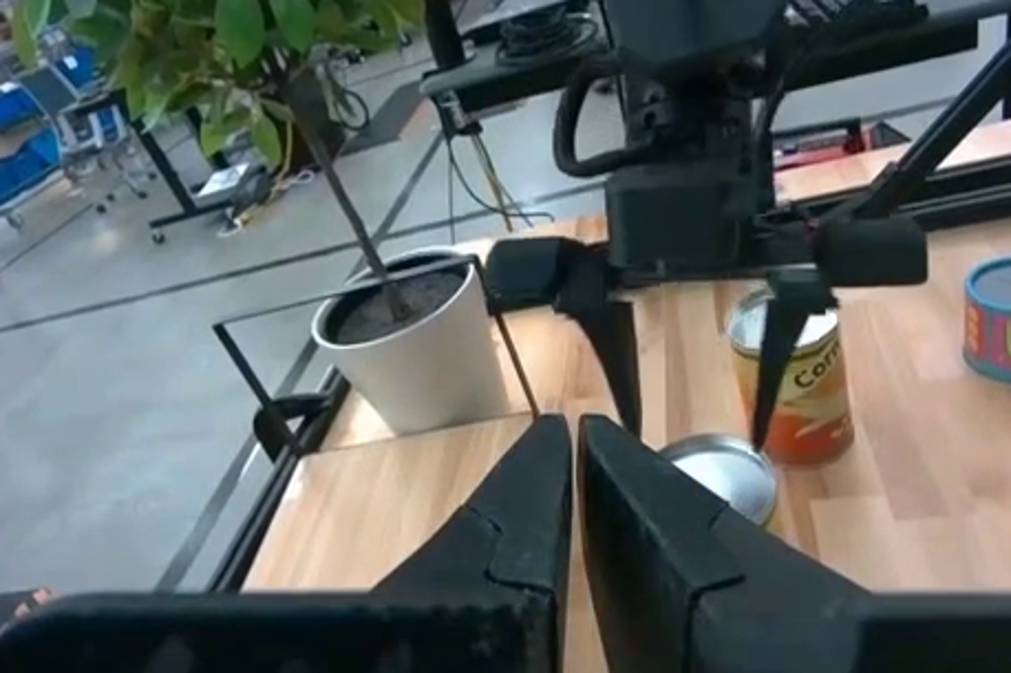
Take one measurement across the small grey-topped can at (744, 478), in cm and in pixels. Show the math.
Actual size ≈ 5.6 cm
Endpoints: (688, 437), (776, 502)
Size in the image = √((776 − 688)² + (502 − 437)²) = 109 px
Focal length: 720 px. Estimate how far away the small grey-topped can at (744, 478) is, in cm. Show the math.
Depth = focal length × actual size ÷ size in the image = 720 × 5.6 ÷ 109 = 37.0 cm
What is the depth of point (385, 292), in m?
0.563
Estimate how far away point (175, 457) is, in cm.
244.9
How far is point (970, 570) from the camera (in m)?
0.376
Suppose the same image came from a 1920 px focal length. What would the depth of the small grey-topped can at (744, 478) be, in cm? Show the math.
Depth = focal length × actual size ÷ size in the image = 1920 × 5.6 ÷ 109 = 98.6 cm
